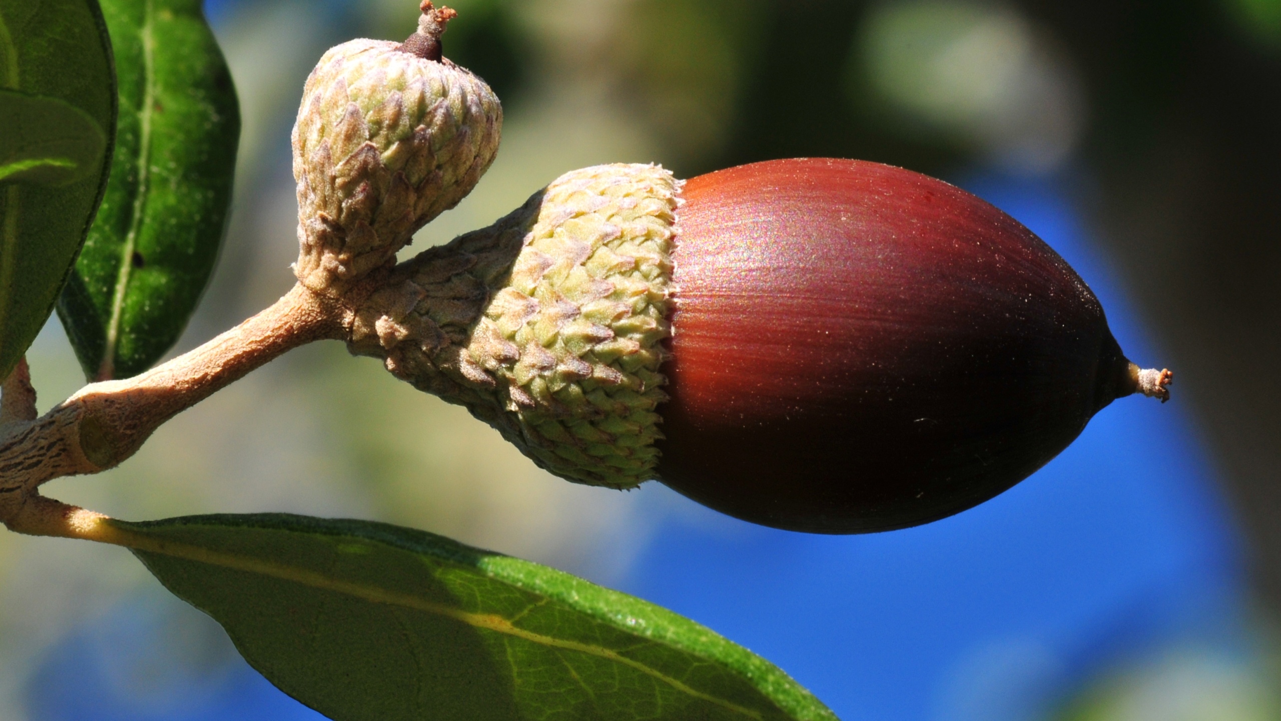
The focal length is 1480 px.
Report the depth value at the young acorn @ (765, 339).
5.3 centimetres.
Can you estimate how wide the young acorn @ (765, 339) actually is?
1.3 centimetres.
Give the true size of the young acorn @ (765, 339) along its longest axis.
3.0 centimetres.
